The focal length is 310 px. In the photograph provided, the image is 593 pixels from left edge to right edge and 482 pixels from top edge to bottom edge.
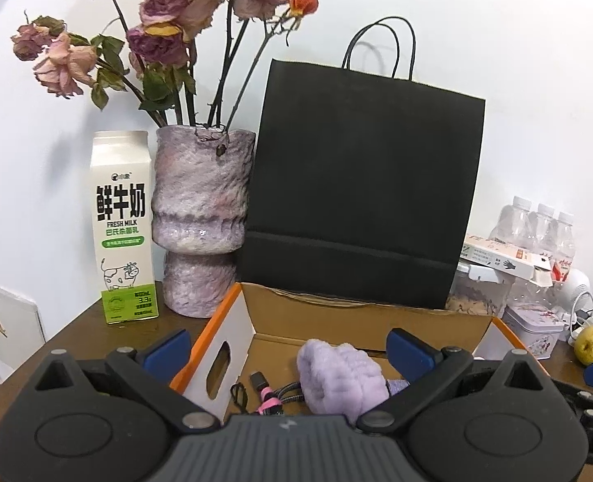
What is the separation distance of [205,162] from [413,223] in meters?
0.239

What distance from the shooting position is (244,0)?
0.711ft

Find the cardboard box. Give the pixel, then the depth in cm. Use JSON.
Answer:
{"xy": [229, 334], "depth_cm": 28.1}

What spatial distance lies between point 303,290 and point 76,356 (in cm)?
27.6

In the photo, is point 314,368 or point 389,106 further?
point 389,106

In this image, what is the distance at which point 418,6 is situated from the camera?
1.150 ft

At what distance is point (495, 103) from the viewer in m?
0.382

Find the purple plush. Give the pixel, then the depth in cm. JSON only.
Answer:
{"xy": [340, 377], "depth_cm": 20.9}

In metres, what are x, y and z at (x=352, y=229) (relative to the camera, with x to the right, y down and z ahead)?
(0.062, -0.013, 0.337)

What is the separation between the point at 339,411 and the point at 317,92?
0.304 metres

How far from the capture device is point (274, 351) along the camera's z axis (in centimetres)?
33.3

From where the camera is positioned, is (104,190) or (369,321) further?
(369,321)

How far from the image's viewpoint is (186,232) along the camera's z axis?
333 mm

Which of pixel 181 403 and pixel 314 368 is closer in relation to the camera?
pixel 181 403

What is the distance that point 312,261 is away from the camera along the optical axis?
348 millimetres

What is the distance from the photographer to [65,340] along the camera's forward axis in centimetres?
27.2

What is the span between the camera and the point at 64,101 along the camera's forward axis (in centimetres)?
41.8

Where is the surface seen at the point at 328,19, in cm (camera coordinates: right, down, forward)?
(5.0, -33.3, 37.1)

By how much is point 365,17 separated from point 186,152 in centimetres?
33.6
